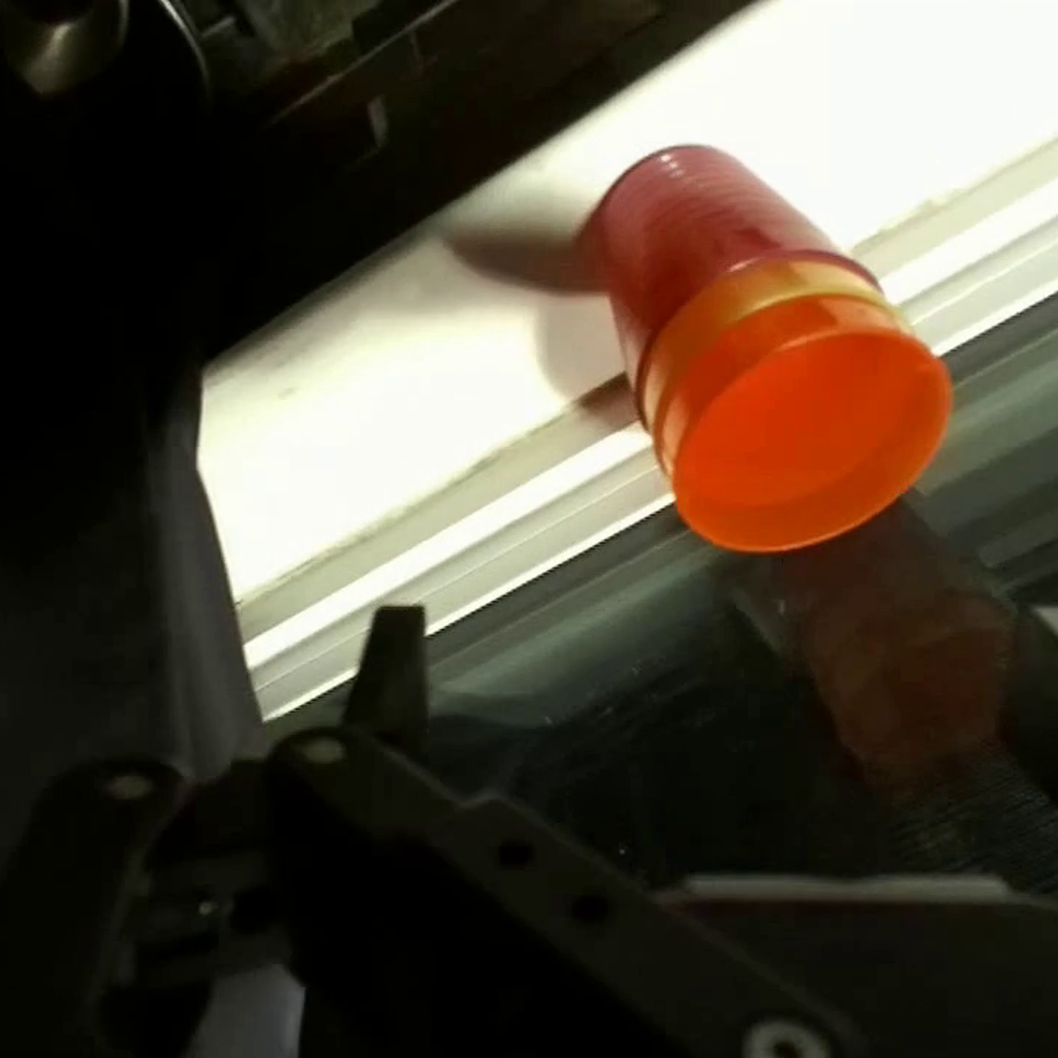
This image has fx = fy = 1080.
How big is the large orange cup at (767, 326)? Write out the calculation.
Real size ≈ 13.0 cm
Endpoints: (699, 148), (846, 529)
Apparent size = √((846 − 699)² + (529 − 148)²) = 408 px
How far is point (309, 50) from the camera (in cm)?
55.8
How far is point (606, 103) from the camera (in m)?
0.345
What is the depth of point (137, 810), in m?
0.103
